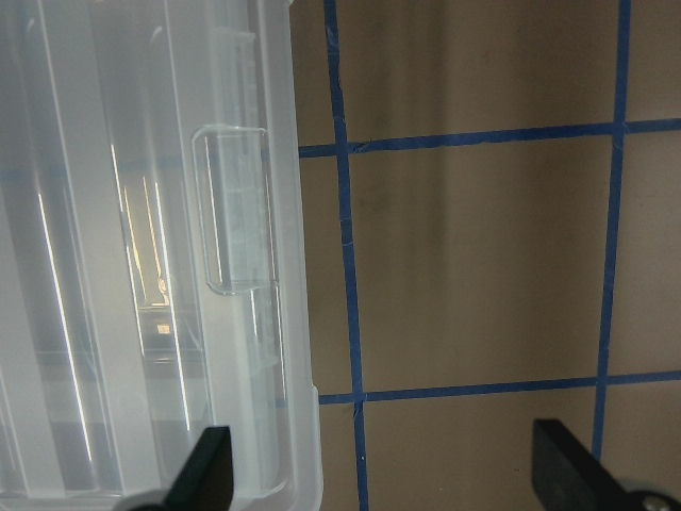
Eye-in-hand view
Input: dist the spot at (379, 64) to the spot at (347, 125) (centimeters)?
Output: Roughly 5.5 centimeters.
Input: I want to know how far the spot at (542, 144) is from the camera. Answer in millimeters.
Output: Roughly 426 millimeters.
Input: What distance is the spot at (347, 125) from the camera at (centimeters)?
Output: Roughly 42.1 centimeters.
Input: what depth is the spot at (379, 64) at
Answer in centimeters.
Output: Roughly 40.9 centimeters.
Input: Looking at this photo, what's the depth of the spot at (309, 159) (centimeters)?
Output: Roughly 42.8 centimeters.
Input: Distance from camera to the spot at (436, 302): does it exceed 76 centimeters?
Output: Nope.
